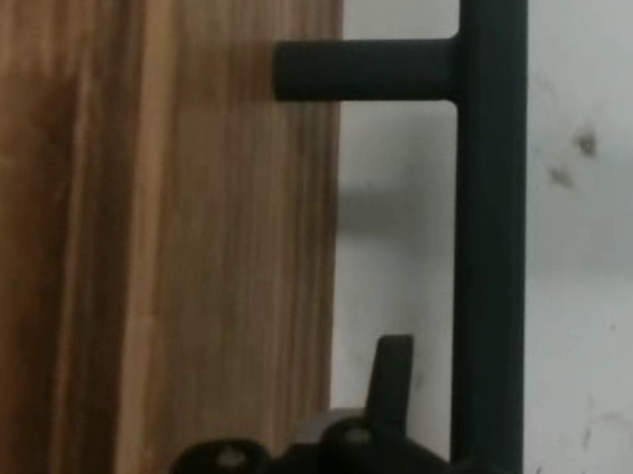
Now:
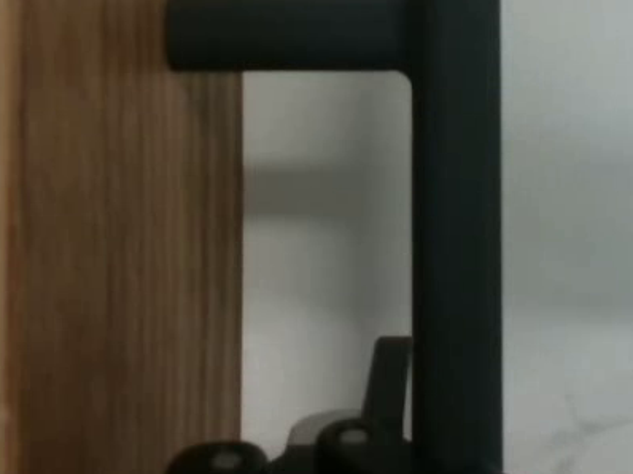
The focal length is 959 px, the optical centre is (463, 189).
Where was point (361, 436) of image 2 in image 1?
on the gripper
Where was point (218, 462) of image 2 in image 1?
on the gripper
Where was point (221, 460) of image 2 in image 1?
on the gripper
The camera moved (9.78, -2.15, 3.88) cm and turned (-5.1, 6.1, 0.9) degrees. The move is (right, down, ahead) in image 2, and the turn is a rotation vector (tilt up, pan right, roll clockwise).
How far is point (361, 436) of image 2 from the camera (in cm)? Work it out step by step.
In image 1: it moves with the camera, so can't triangulate
Depth ≈ 12.9 cm
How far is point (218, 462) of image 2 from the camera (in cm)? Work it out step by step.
In image 1: it moves with the camera, so can't triangulate
Depth ≈ 11.9 cm
